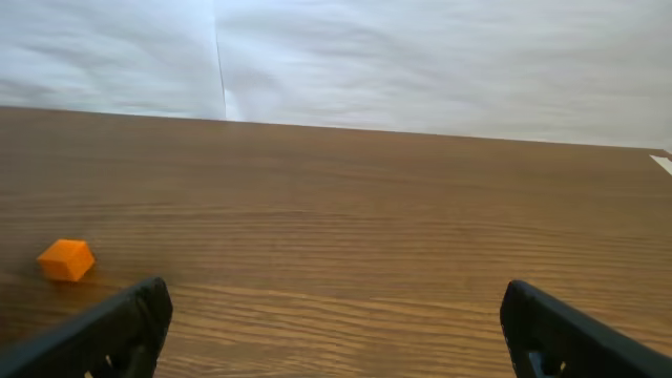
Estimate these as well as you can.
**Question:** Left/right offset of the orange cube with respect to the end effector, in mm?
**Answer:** 243 left

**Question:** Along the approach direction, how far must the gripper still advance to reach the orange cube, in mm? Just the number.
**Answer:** 162

